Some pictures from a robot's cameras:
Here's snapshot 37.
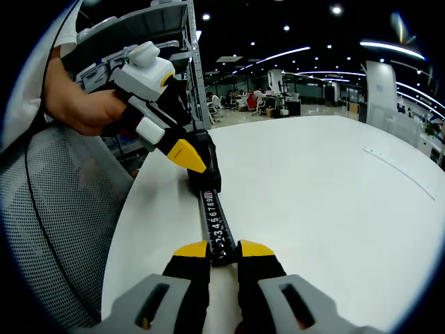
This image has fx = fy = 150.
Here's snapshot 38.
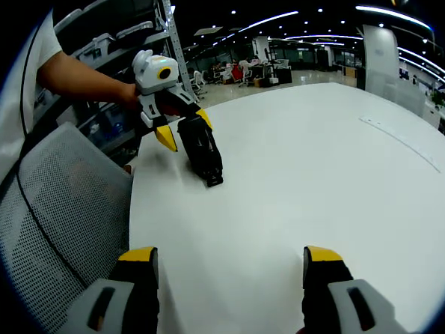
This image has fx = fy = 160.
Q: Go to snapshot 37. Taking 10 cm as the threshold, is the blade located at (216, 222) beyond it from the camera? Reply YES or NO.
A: YES.
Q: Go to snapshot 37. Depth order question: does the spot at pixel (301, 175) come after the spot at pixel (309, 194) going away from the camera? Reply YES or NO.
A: YES.
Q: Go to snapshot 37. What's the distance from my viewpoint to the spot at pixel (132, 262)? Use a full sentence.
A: The distance from the camera to the spot at pixel (132, 262) is 11.6 cm.
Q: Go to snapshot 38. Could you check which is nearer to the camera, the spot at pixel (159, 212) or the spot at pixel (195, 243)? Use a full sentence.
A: Of the spot at pixel (159, 212) and the spot at pixel (195, 243), the camera is closer to the spot at pixel (195, 243).
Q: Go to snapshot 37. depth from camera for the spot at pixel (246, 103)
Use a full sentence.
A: The estimated depth of the spot at pixel (246, 103) from the camera is 481.0 cm.
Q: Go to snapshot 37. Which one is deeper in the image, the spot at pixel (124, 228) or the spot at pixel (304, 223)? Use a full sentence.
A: Comparing the spot at pixel (304, 223) with the spot at pixel (124, 228), the object at greater depth is the spot at pixel (124, 228).
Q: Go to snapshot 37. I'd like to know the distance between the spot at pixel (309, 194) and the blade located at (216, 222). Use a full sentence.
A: The direct distance between the spot at pixel (309, 194) and the blade located at (216, 222) works out to 13.3 cm.
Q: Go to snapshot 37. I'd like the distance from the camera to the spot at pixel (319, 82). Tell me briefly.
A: The spot at pixel (319, 82) sits 448.5 cm from the camera.
